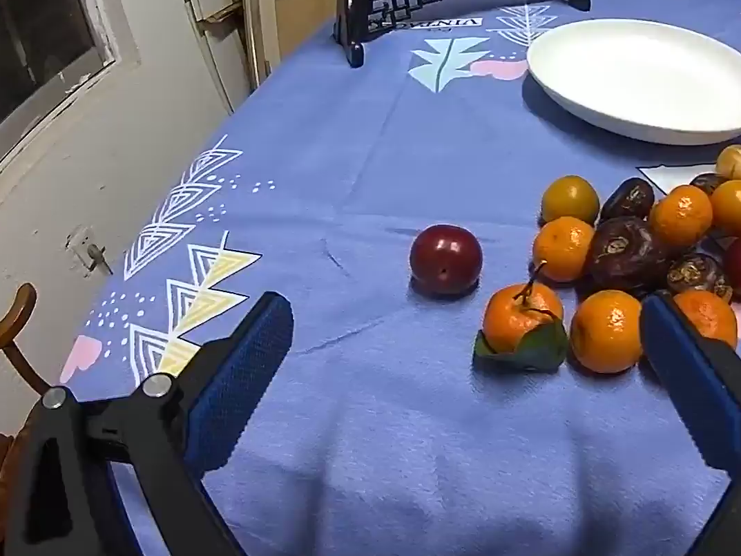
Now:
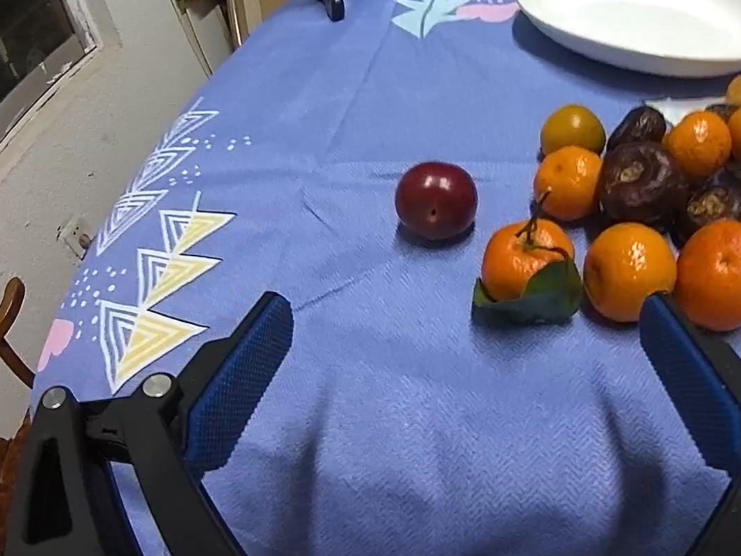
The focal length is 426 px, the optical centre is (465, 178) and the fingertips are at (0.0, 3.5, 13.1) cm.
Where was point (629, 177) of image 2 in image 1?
[615, 250]
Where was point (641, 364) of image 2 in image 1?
[614, 409]
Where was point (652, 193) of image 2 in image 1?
[633, 266]
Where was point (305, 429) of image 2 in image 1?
[321, 450]
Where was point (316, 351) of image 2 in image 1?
[332, 384]
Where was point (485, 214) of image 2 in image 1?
[488, 273]
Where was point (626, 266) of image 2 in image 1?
[605, 328]
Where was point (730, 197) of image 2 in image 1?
[707, 266]
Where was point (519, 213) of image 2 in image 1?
[518, 275]
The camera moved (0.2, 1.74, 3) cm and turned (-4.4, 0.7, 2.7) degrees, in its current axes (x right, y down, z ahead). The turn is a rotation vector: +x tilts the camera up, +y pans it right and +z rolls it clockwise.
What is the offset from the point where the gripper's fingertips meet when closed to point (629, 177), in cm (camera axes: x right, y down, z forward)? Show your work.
In image 1: (615, 250)
Lens distortion: too large to triangulate
Depth by eye ≈ 18.0 cm
Right of the camera ≈ 7.3 cm
Down from the camera ≈ 0.0 cm
Offset = (right, down, depth) - fingertips = (7.3, 0.0, 18.0) - (0.0, 3.5, 13.1) = (7.3, -3.5, 4.9) cm
If I closed now, would that point be between the fingertips? no
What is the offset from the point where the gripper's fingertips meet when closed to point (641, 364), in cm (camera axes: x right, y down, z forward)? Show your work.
In image 1: (614, 409)
Lens distortion: too large to triangulate
Depth by eye ≈ 15.1 cm
Right of the camera ≈ 7.2 cm
Down from the camera ≈ 7.6 cm
Offset = (right, down, depth) - fingertips = (7.2, 7.6, 15.1) - (0.0, 3.5, 13.1) = (7.2, 4.1, 2.0) cm
If I closed now, would that point be between the fingertips? no
